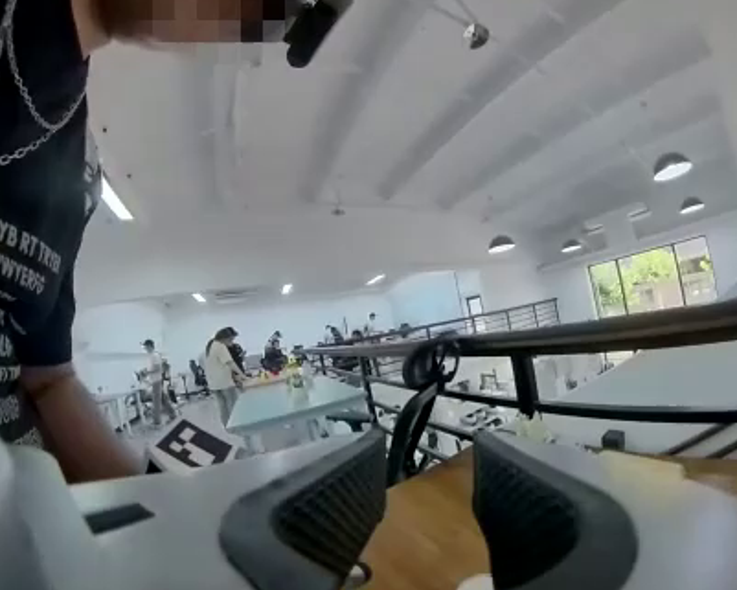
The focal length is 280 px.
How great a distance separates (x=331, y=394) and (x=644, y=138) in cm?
583.6

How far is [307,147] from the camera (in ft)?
11.91

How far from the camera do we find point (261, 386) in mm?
2678

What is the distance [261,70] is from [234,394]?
402.2 cm

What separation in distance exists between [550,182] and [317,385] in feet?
17.83

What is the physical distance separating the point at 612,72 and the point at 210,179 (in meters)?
5.52

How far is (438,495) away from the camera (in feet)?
1.64

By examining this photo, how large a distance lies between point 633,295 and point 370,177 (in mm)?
6065

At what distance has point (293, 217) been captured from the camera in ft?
16.37

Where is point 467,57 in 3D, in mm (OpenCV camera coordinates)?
(927, -2562, 2301)

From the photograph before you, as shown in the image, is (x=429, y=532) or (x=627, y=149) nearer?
(x=429, y=532)

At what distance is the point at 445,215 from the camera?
561.5cm

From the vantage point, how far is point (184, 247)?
4.40 m

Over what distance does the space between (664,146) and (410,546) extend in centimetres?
643.6

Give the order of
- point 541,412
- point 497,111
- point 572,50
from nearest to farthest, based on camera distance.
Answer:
point 541,412, point 572,50, point 497,111

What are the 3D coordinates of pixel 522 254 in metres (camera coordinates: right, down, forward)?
(3.386, -0.912, 5.486)

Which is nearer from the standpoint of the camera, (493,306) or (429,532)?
(429,532)

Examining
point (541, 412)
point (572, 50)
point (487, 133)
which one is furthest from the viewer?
point (487, 133)

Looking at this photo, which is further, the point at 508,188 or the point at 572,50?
the point at 508,188

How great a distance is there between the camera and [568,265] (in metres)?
5.07

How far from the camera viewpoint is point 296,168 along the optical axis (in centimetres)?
407.2

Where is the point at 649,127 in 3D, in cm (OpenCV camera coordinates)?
(427.0, -274.3, 256.6)

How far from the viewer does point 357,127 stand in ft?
10.11
